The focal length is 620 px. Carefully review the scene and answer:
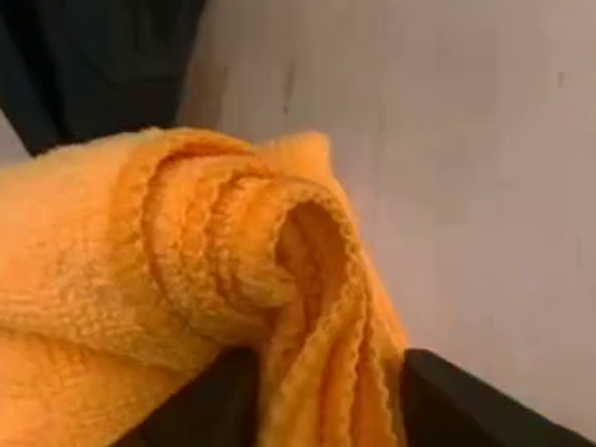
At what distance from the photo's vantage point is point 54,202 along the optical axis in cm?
10.2

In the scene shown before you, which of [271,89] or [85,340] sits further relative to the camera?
[271,89]

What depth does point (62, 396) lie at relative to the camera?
0.337ft

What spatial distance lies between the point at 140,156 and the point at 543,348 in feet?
0.269

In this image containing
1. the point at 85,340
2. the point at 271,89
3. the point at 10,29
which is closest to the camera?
the point at 85,340

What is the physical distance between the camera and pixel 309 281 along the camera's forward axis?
0.106m

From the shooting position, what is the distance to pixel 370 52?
0.488 ft

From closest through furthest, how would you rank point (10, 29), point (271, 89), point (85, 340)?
1. point (85, 340)
2. point (10, 29)
3. point (271, 89)

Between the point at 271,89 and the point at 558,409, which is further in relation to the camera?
the point at 271,89

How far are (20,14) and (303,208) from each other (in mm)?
71

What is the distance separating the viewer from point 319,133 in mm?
143

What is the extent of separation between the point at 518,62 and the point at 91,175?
96mm

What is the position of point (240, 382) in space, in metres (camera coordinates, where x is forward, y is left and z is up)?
(0.090, 0.008, -0.023)

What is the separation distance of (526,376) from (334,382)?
4.1 centimetres

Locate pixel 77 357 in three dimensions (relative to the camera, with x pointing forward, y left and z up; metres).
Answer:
(0.104, 0.038, -0.023)

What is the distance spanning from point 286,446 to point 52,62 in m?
0.086

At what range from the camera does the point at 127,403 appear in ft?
0.340

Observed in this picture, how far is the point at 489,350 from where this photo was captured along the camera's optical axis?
120 millimetres

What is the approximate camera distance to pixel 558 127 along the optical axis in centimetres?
13.4

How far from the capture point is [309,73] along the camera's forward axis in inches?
5.89

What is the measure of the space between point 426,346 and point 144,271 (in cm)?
5.8

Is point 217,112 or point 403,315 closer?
point 403,315

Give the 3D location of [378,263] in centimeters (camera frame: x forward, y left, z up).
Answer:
(13.0, -1.7, -0.9)
